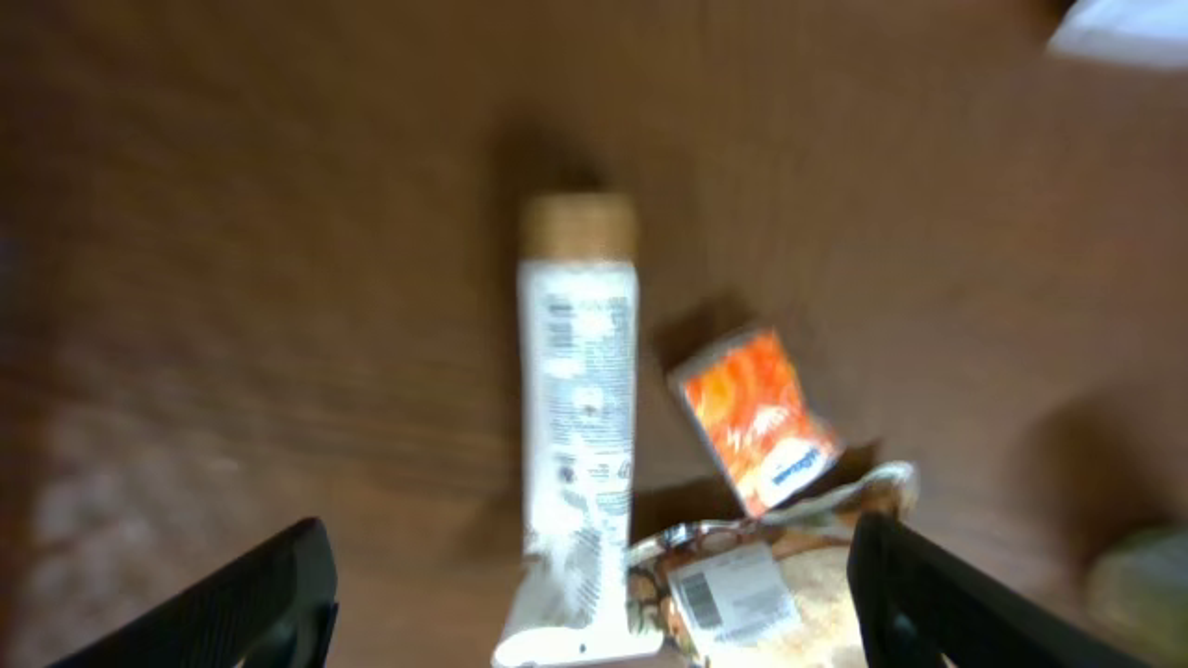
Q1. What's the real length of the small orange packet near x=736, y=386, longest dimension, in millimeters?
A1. 77

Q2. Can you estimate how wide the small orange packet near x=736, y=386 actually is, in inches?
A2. 1.9

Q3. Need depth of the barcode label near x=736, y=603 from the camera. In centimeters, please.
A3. 26.9

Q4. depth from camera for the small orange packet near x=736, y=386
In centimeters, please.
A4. 27.1

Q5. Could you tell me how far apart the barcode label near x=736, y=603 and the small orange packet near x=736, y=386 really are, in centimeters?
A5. 9.7

